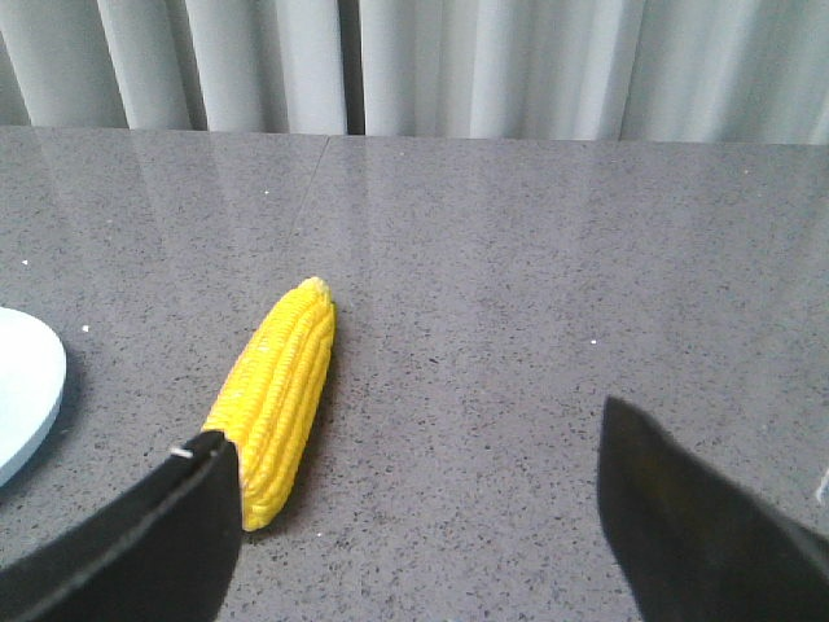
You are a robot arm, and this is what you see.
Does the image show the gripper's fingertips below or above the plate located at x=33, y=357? below
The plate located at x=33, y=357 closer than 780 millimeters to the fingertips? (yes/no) yes
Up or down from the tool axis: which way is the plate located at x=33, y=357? down
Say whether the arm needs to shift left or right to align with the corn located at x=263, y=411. left
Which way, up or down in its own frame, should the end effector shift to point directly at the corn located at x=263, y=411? down
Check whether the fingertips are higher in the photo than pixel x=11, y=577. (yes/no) yes
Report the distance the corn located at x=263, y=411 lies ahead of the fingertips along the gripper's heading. 16.8 centimeters
